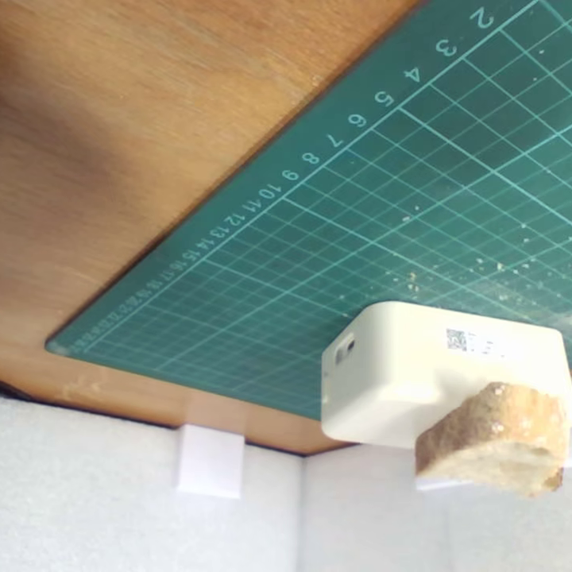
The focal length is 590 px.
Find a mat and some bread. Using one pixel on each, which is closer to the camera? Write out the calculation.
Mat: pixel (357, 199), depth ≈ 26.9 cm
Bread: pixel (496, 440), depth ≈ 30.6 cm
Comparison: 26.9 < 30.6
Answer: mat
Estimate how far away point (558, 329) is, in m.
0.38
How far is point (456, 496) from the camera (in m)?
0.53
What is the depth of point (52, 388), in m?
0.53
